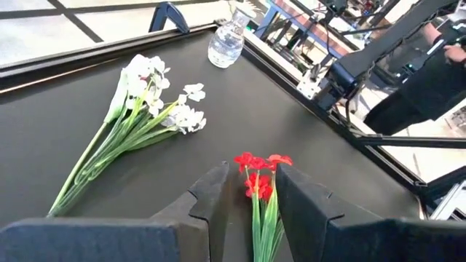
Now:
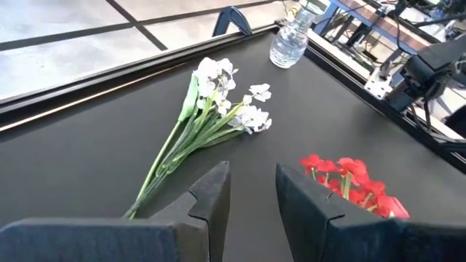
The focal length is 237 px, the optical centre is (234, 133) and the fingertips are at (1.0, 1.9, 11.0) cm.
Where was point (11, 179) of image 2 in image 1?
out of view
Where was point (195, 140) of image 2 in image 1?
[122, 143]
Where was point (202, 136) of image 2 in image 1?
[131, 138]
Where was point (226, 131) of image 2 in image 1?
[157, 132]
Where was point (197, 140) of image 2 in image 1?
[125, 142]
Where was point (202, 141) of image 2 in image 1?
[130, 143]
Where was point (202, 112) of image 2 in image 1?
[131, 112]
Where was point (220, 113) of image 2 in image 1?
[151, 113]
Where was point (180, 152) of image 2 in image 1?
[105, 156]
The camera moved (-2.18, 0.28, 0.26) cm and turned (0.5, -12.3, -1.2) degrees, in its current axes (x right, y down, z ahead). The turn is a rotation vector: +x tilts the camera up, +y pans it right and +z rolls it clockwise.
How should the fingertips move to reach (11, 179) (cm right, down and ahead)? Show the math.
Same point in image 1: out of view, so can't triangulate
Estimated depth ≈ 22.7 cm
Right of the camera ≈ -21.7 cm
Down from the camera ≈ 4.5 cm
Offset = (right, down, depth) - fingertips = (-21.7, 4.5, 22.7) - (1.0, 1.9, 11.0) = (-22.7, 2.6, 11.7) cm
Is that point where the fingertips would close? no
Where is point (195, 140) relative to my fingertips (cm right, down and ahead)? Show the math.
Same point in image 1: (122, 143)
Lens distortion: small
Without the rotation = (122, 143) rotated by (-0.5, 12.3, 1.2) degrees = (179, 143)
Disparity in x = 179 - 195 = -16 px
Pixels from centre = 179 - 234 = -55 px
Depth = (focal length * move right - pixels from centre * move ahead) / disparity = (237 * (-2.18) - (-55) * 0.26) / (-16) = (-516.66 - (-14.3)) / (-16) = -502.36 / (-16) = 31.4 cm
Right of the camera = (x - centre x) * depth / focal length = (195 - 234) * 31.4 / 237 = -5.2 cm
Down from the camera = (y - centre y) * depth / focal length = (140 - 133) * 31.4 / 237 = 0.9 cm
Offset = (right, down, depth) - fingertips = (-5.2, 0.9, 31.4) - (1.0, 1.9, 11.0) = (-6.2, -1.0, 20.4) cm
Is that point where the fingertips would close? no
